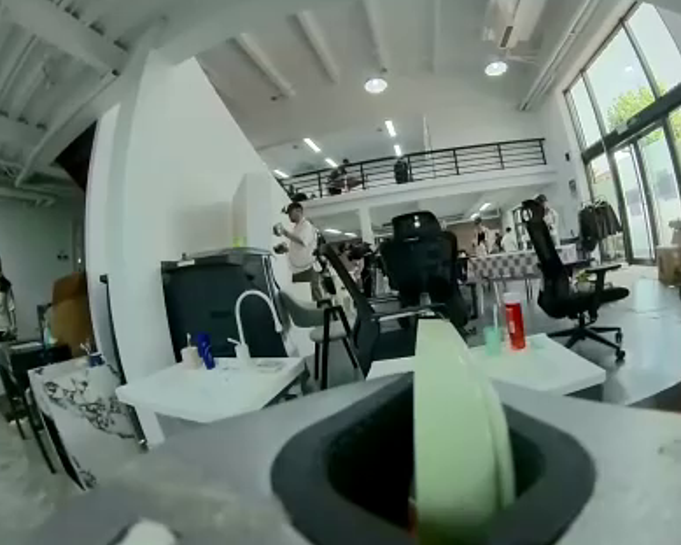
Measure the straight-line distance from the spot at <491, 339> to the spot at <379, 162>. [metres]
~6.47 metres.
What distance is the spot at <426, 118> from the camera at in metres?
~5.79 metres.
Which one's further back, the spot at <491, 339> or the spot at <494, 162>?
The spot at <494, 162>.
